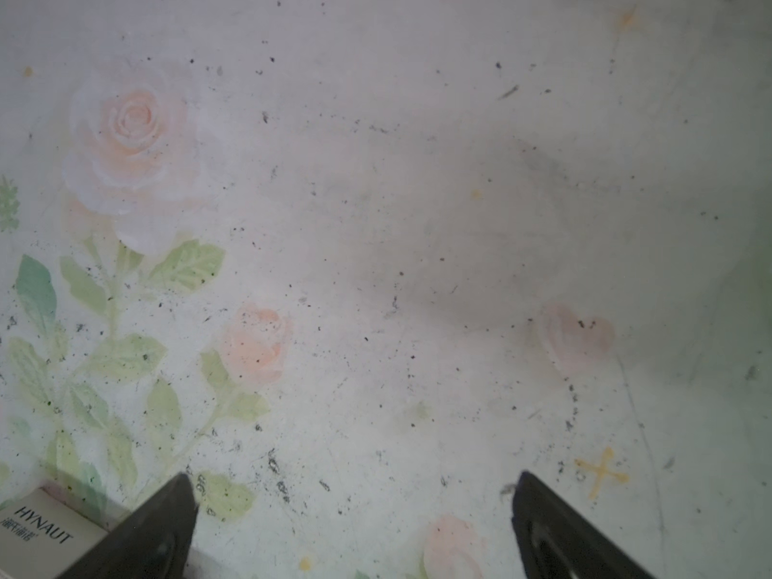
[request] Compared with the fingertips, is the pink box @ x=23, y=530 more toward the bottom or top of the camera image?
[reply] Bottom.
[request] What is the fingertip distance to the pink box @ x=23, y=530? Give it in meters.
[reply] Roughly 0.24 m.
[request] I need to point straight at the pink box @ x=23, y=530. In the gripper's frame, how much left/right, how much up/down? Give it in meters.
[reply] Left: 0.20 m, down: 0.12 m.
